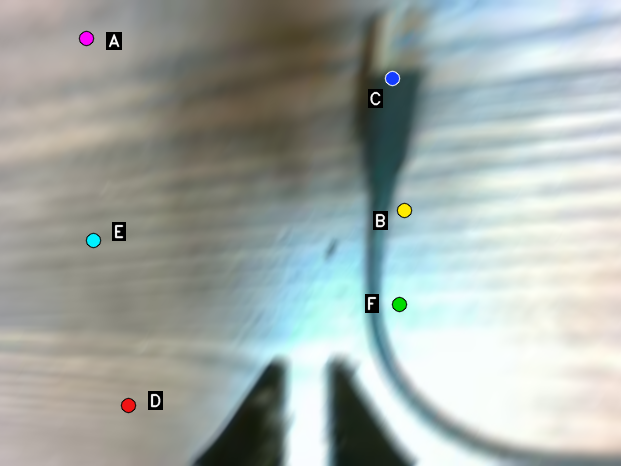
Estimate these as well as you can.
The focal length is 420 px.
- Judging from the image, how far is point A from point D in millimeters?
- 132 mm
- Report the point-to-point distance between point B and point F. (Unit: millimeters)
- 33 mm
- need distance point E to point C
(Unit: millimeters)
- 102 mm
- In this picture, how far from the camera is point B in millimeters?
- 123 mm
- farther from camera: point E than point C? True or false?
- true
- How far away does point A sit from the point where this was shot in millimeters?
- 107 mm
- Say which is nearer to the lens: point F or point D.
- point F
